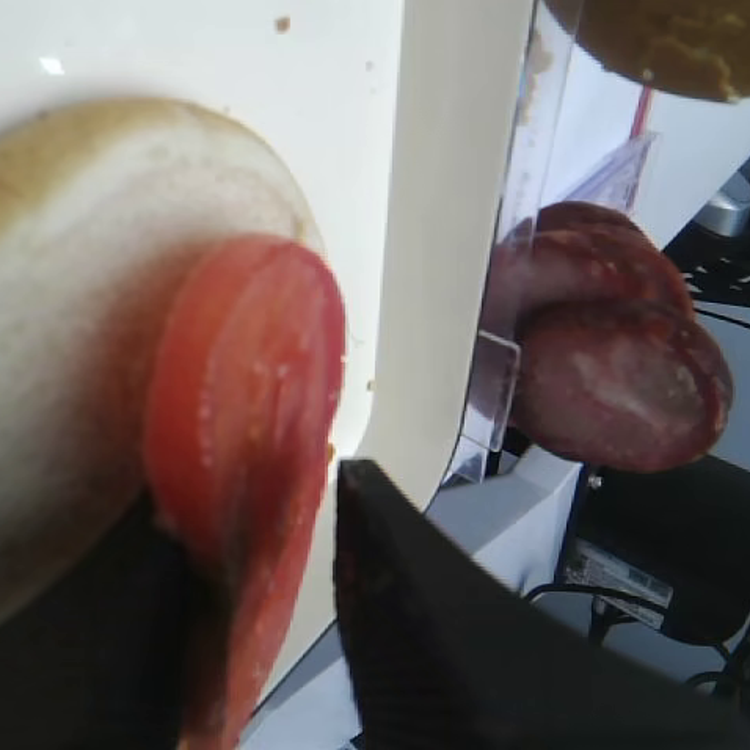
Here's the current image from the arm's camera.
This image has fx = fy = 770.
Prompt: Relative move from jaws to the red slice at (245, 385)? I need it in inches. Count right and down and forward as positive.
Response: [-0.2, -1.1, -0.5]

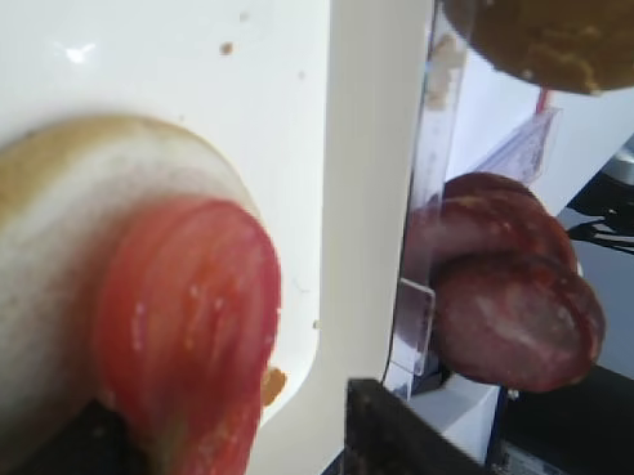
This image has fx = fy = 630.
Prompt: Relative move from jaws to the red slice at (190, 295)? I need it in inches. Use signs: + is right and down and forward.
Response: [-0.4, -1.2, -0.2]

